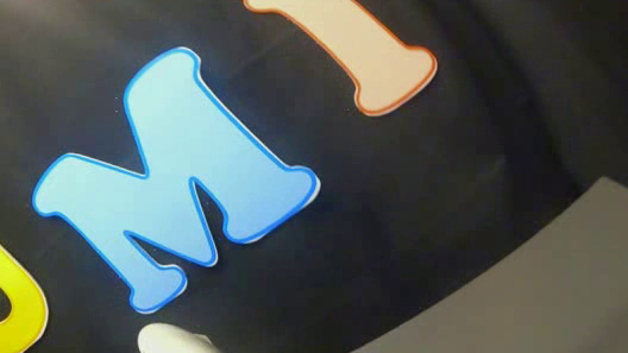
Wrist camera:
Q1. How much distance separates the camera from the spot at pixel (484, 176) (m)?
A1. 0.594 metres.

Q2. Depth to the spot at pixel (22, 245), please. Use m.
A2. 0.468 metres.

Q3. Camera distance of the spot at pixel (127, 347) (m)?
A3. 0.508 metres.

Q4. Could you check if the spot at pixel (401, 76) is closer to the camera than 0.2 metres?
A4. No.

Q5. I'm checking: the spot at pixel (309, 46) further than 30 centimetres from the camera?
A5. Yes.

